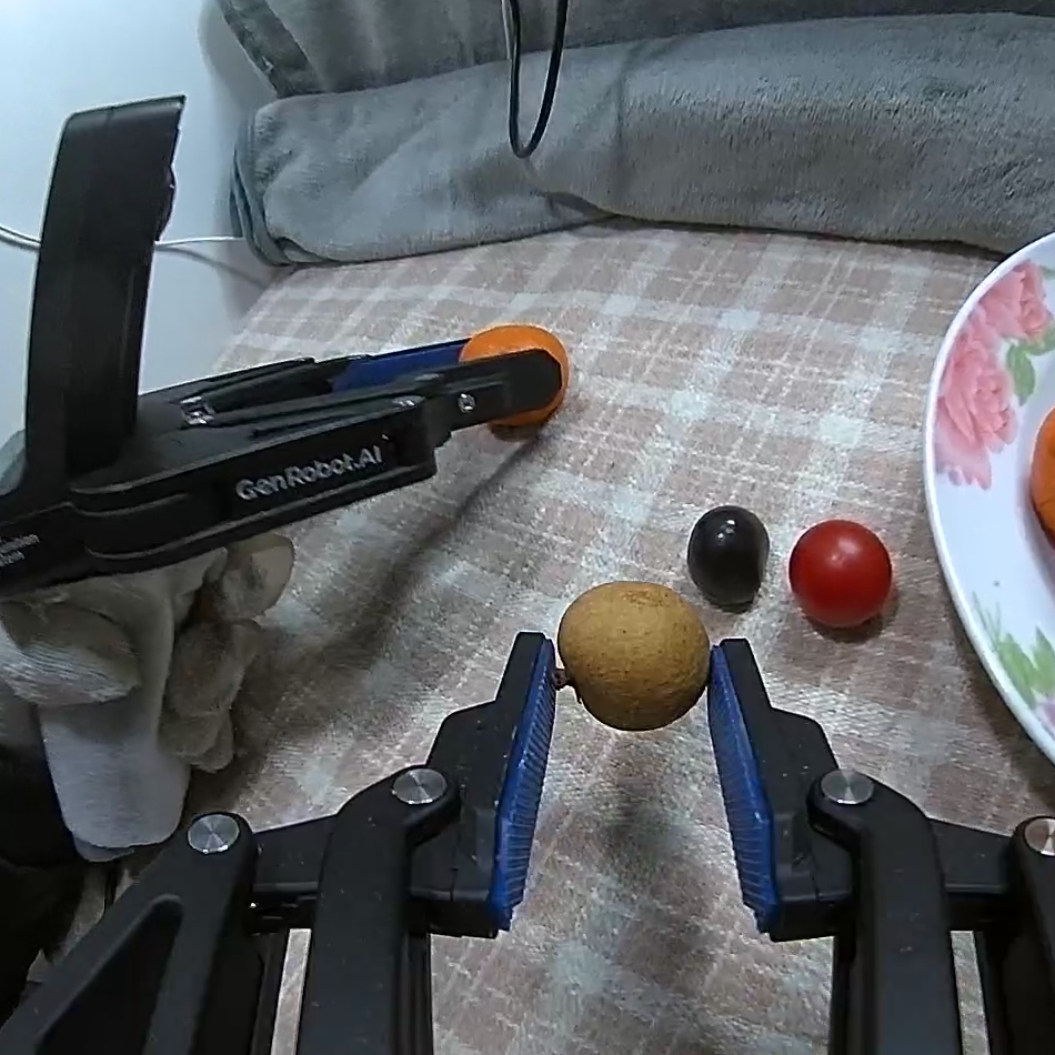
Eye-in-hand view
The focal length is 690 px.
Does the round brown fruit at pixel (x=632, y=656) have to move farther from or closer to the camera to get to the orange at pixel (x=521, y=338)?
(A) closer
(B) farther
(B)
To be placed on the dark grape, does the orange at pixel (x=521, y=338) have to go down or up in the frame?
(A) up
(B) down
(B)
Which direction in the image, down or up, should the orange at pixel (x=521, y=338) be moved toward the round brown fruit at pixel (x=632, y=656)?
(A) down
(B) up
(A)
